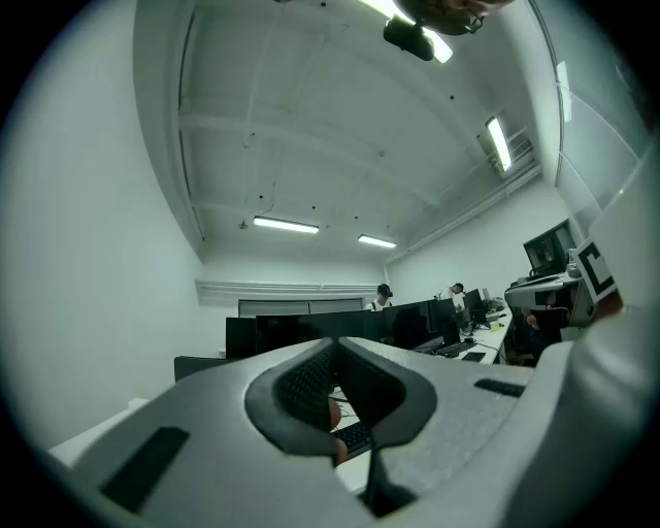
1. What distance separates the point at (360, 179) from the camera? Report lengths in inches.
I'd say 105.2 inches.
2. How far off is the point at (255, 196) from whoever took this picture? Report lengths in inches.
It's roughly 104.3 inches from the lens.
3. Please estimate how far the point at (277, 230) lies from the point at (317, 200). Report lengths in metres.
My estimate is 1.215 metres.
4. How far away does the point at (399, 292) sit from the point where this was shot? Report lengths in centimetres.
459.9 centimetres or so.
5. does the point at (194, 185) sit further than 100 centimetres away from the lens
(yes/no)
yes
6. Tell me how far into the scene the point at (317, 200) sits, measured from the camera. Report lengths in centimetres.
302.8 centimetres, roughly.
